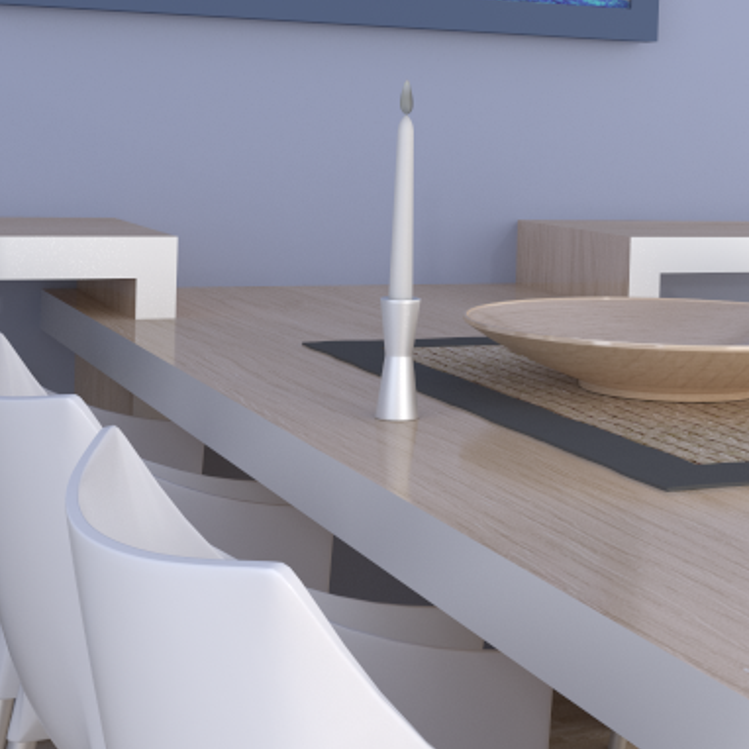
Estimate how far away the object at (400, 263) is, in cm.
178.5
